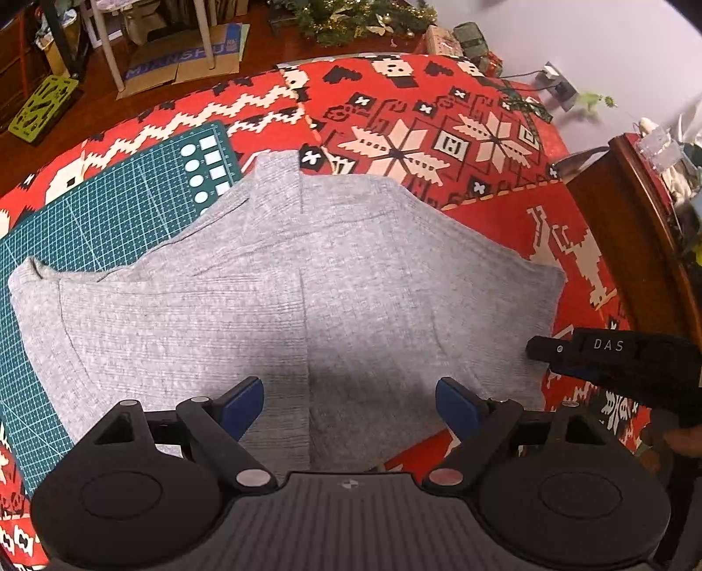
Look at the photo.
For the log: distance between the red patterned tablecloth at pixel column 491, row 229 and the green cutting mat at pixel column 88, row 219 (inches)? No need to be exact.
14 inches
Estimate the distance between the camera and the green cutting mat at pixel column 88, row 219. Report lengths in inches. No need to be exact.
8 inches
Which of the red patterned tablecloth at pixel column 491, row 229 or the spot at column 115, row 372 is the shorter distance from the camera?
The spot at column 115, row 372
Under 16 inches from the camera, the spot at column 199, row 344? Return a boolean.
True
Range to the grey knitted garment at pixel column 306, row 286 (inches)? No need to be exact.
9 inches
